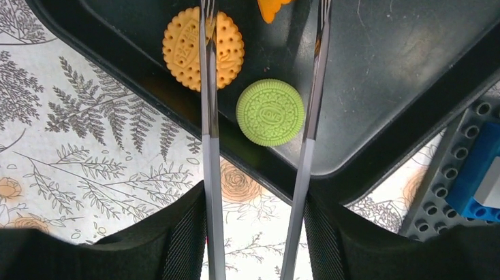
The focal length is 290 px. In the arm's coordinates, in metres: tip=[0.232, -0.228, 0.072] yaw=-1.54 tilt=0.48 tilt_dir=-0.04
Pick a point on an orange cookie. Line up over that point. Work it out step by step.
Orange cookie: at (181, 32)
Spot straight below the gripper: (256, 144)
Offset right in the image ≈ -0.042 m
Offset up in the image ≈ 0.070 m
Image right, in the arm's axes = (cos(yaw), sin(yaw)) = (cos(-1.54), sin(-1.54)) = (0.031, -1.000)
Image up, in the arm's axes = (-sin(yaw), cos(yaw)) = (1.000, 0.031)
Move = offset right × image right + offset up × image up = -0.042 × (0.031, -1.000) + 0.070 × (1.000, 0.031) = (0.069, 0.044) m
New position = tip + move = (0.232, -0.228) + (0.069, 0.044) = (0.301, -0.184) m
Length of the move = √(0.069² + 0.044²) = 0.082 m
Lined up already (within 0.02 m)? 0.082 ≥ 0.02, so no
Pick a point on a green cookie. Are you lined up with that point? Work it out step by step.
Green cookie: at (270, 104)
Spot straight below the gripper: (256, 144)
Offset right in the image ≈ 0.009 m
Offset up in the image ≈ 0.028 m
Image right, in the arm's axes = (cos(yaw), sin(yaw)) = (cos(-1.54), sin(-1.54)) = (0.031, -1.000)
Image up, in the arm's axes = (-sin(yaw), cos(yaw)) = (1.000, 0.031)
Move = offset right × image right + offset up × image up = 0.009 × (0.031, -1.000) + 0.028 × (1.000, 0.031) = (0.028, -0.008) m
New position = tip + move = (0.232, -0.228) + (0.028, -0.008) = (0.260, -0.236) m
Length of the move = √(0.028² + (-0.008)²) = 0.029 m
Lined up (within 0.02 m)? 0.029 ≥ 0.02, so no
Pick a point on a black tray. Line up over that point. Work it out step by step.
Black tray: at (432, 36)
Spot straight below the gripper: (256, 144)
Offset right in the image ≈ 0.109 m
Offset up in the image ≈ 0.069 m
Image right, in the arm's axes = (cos(yaw), sin(yaw)) = (cos(-1.54), sin(-1.54)) = (0.031, -1.000)
Image up, in the arm's axes = (-sin(yaw), cos(yaw)) = (1.000, 0.031)
Move = offset right × image right + offset up × image up = 0.109 × (0.031, -1.000) + 0.069 × (1.000, 0.031) = (0.072, -0.107) m
New position = tip + move = (0.232, -0.228) + (0.072, -0.107) = (0.304, -0.335) m
Length of the move = √(0.072² + (-0.107)²) = 0.129 m
Lined up already (within 0.02 m)? 0.129 ≥ 0.02, so no
